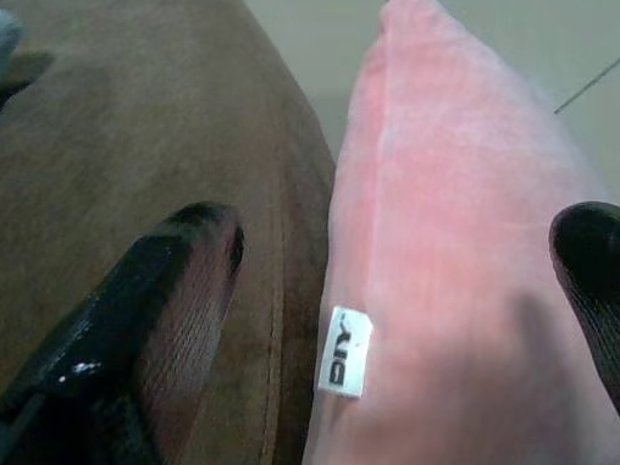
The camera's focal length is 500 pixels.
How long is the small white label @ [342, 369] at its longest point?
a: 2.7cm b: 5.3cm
a: 2.7cm
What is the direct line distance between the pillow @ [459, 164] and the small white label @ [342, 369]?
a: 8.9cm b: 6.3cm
a: 8.9cm
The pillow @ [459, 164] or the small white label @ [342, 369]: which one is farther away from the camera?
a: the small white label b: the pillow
b: the pillow
